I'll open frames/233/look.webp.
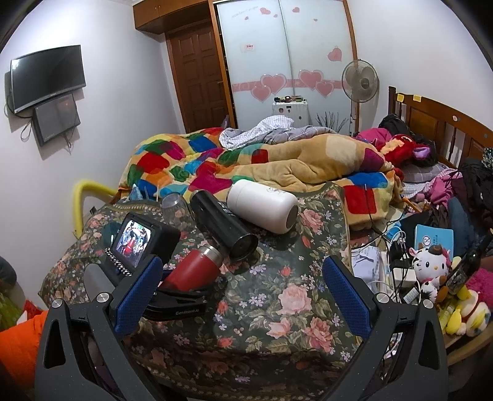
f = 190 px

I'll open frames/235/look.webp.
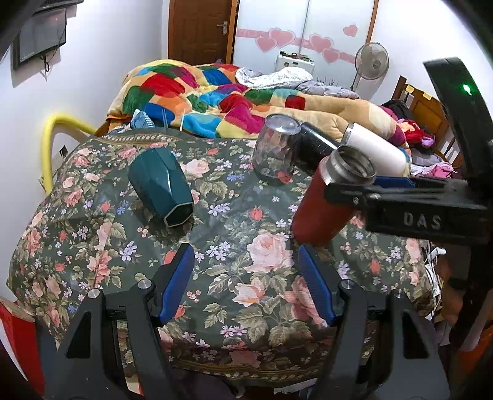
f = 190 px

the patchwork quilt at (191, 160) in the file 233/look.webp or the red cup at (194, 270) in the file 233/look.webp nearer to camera The red cup.
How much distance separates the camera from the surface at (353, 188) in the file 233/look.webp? 0.560 meters.
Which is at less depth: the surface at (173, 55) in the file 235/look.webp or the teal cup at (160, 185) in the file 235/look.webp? The teal cup at (160, 185) in the file 235/look.webp.
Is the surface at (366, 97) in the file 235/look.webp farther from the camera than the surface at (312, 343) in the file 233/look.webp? Yes.
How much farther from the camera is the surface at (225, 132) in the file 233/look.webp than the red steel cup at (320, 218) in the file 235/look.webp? 0.959 meters.
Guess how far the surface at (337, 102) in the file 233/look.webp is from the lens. 1.775 meters.
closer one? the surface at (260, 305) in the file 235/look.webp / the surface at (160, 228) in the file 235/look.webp The surface at (260, 305) in the file 235/look.webp.
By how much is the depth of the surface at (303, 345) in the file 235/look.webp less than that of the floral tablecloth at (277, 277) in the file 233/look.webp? 0.136 meters.
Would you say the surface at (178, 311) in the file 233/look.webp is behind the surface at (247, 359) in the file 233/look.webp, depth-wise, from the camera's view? No.
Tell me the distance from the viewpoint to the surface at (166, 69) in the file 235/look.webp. 0.625 meters.
